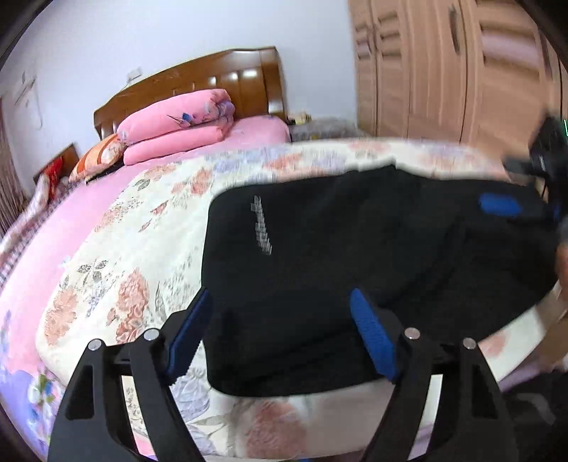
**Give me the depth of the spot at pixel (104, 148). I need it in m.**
About 1.018 metres from the camera.

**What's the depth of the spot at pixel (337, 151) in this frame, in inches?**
18.7 inches from the camera.

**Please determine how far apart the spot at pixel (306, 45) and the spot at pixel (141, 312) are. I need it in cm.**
About 184.8 centimetres, straight-line.

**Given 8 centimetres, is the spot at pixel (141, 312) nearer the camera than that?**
No.

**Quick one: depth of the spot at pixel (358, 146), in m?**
I'd estimate 0.486 metres.

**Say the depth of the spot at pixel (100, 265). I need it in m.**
Looks like 0.272 metres.

